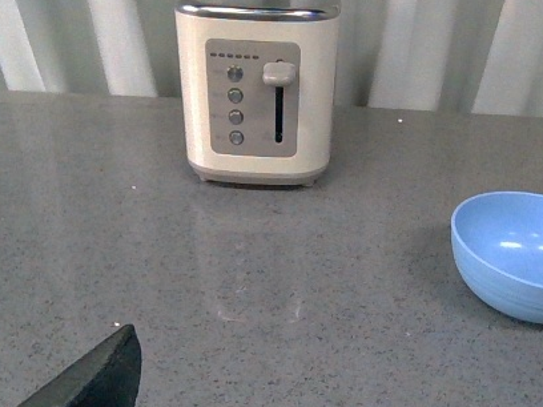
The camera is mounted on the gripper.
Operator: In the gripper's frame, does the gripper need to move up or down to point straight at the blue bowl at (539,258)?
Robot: down
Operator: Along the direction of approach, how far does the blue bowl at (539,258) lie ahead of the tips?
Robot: about 294 millimeters
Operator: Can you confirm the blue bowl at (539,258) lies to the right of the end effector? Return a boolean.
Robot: true
